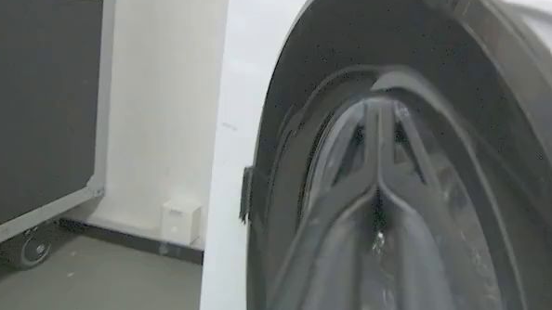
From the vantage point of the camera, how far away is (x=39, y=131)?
1172mm

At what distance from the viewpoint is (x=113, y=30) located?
1297 millimetres

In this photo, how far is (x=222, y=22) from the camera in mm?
1165

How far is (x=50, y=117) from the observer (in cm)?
119.0

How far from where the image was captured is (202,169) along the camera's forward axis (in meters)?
1.277

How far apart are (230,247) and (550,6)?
45.7 centimetres

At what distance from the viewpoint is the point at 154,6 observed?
4.031 ft

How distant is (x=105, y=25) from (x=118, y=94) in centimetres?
18.5

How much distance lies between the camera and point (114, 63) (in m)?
1.320

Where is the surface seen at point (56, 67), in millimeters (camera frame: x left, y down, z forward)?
(496, -207, 1164)

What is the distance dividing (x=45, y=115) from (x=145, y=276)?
18.06 inches

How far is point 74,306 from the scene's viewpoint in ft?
3.860

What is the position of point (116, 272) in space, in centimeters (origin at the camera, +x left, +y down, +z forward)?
(38.8, 28.9, 131.7)

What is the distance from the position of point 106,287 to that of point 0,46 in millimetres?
597

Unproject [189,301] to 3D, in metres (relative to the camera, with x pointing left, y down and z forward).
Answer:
(0.191, 0.335, 1.187)

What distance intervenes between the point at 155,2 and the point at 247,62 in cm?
79.2

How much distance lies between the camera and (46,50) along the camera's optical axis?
1.123 m
